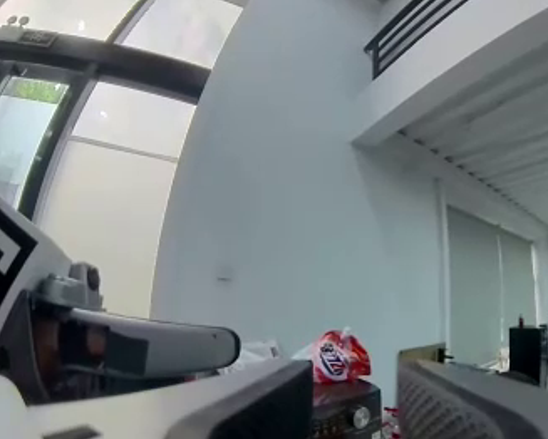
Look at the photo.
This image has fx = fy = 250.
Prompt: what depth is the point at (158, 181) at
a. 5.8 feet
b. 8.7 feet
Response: a

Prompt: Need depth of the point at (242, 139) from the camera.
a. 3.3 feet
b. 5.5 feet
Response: b

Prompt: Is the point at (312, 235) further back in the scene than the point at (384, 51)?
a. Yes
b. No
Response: b

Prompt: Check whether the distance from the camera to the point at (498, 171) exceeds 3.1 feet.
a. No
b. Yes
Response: b

